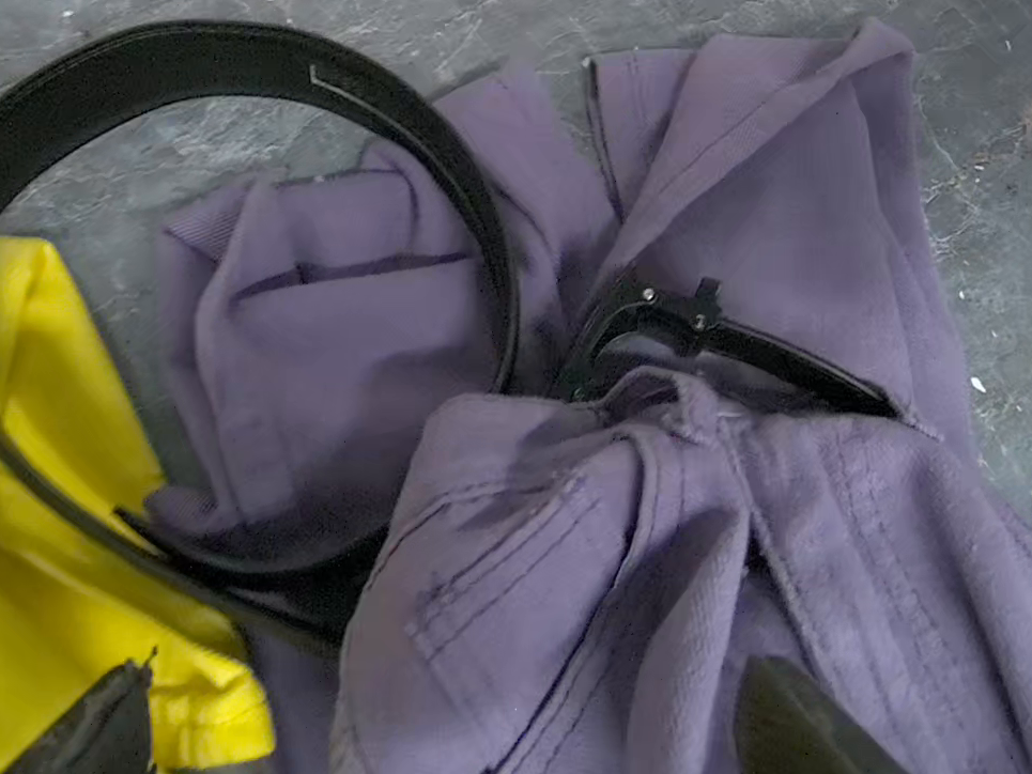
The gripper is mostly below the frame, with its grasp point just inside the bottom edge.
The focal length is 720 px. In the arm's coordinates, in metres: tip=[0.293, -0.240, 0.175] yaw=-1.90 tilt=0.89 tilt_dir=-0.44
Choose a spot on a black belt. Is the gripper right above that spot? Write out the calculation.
Black belt: at (153, 65)
Where the gripper would land: (411, 689)
Error right in the image ≈ -0.101 m
Error up in the image ≈ 0.209 m
Image right, in the arm's axes = (cos(yaw), sin(yaw)) = (cos(-1.90), sin(-1.90)) = (-0.323, -0.946)
Image up, in the arm's axes = (-sin(yaw), cos(yaw)) = (0.946, -0.323)
Move = error right × image right + error up × image up = -0.101 × (-0.323, -0.946) + 0.209 × (0.946, -0.323) = (0.230, 0.028) m
New position = tip + move = (0.293, -0.240) + (0.230, 0.028) = (0.523, -0.212) m
Distance to move = √(0.230² + 0.028²) = 0.232 m
Lined up (within 0.02 m)? 0.232 ≥ 0.02, so no
